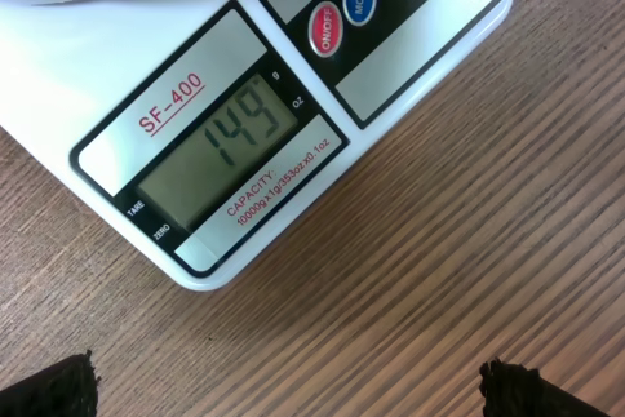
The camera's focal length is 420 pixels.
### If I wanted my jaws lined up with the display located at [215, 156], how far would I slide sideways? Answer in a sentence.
The lateral move that lines the hand up with the display located at [215, 156] is 2.6 cm to the left.

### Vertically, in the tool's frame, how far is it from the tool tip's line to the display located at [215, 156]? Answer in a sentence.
To line the gripper up with the display located at [215, 156] in its own frame, it must move 3.6 cm up.

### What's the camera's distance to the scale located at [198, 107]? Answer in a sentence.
Measured from the camera, the scale located at [198, 107] is 12.5 cm away.

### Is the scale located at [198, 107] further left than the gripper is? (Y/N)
Y.

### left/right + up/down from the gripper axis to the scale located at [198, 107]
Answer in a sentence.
The alignment correction needed for the scale located at [198, 107] in gripper coordinates is 3.0 cm to the left and 5.1 cm up.

